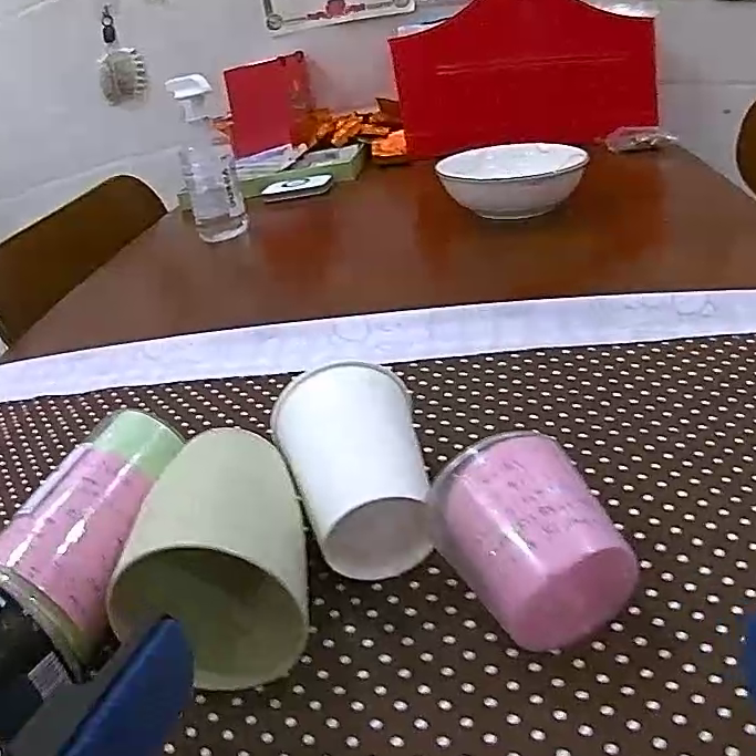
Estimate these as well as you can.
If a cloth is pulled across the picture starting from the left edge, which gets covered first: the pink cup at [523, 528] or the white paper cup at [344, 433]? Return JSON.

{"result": "the white paper cup"}

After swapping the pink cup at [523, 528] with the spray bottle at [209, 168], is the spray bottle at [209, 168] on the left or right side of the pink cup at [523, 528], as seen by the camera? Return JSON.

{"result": "right"}

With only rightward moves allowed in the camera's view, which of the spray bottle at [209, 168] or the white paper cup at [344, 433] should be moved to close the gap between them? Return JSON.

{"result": "the spray bottle"}

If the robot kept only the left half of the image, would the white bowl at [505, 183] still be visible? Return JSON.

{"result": "no"}

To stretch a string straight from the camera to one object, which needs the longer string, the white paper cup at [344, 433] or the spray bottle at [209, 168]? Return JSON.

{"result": "the spray bottle"}

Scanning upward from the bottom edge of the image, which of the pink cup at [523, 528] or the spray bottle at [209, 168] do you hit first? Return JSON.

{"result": "the pink cup"}

